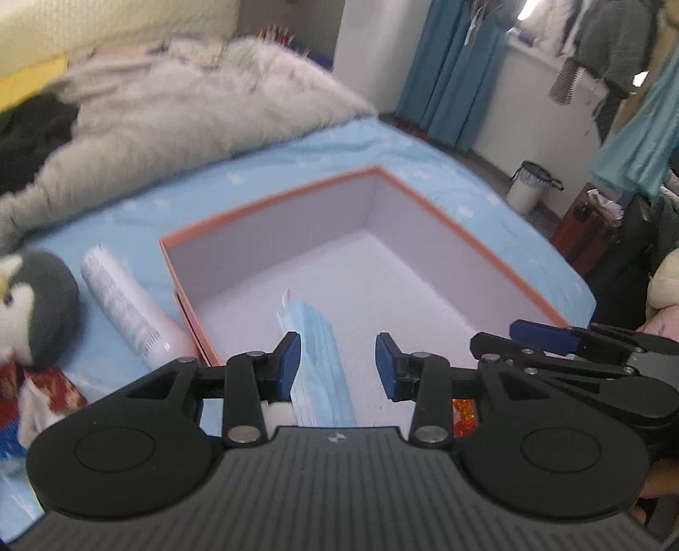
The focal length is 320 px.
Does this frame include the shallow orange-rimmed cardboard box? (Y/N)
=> Y
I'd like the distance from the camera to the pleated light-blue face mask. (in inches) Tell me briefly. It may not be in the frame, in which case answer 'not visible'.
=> 10.9 inches, roughly.
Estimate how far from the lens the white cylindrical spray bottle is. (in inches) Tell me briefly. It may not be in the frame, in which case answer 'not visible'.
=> Looks like 11.2 inches.
